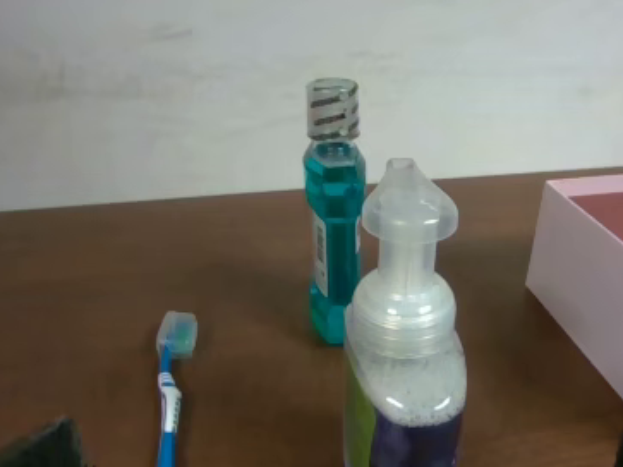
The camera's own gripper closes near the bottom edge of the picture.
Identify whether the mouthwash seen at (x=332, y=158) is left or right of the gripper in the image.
I'd say left.
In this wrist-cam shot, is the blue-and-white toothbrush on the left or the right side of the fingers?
It's left for the blue-and-white toothbrush.
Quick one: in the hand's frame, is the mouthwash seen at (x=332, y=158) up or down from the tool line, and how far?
Move the gripper 2.8 centimeters down.
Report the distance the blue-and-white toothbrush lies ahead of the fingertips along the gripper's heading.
Approximately 23.8 centimeters.
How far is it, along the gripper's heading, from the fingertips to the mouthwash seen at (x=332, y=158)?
Around 25.6 centimeters forward.
